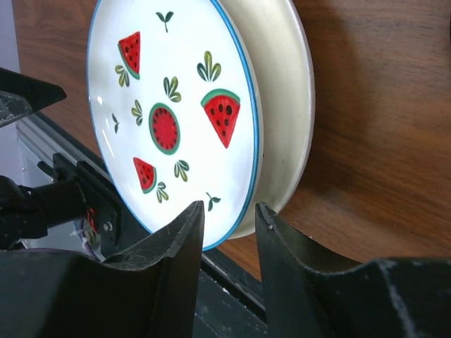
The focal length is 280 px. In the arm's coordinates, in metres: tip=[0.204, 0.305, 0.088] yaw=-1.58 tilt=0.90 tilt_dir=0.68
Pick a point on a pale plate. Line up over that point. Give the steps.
Pale plate: pixel (158, 103)
Going straight down, the gripper lands at: (245, 199)
Offset right in the image ≈ -0.095 m
Offset up in the image ≈ 0.055 m
Image right, in the arm's axes = (cos(yaw), sin(yaw)) = (cos(-1.58), sin(-1.58)) = (-0.009, -1.000)
Image up, in the arm's axes = (-sin(yaw), cos(yaw)) = (1.000, -0.009)
Move = offset right × image right + offset up × image up = -0.095 × (-0.009, -1.000) + 0.055 × (1.000, -0.009) = (0.056, 0.095) m
Goal = tip + move = (0.204, 0.305) + (0.056, 0.095) = (0.260, 0.400) m
Length of the move = √(0.056² + 0.095²) = 0.110 m
Already lined up (within 0.02 m)? 0.110 ≥ 0.02, so no
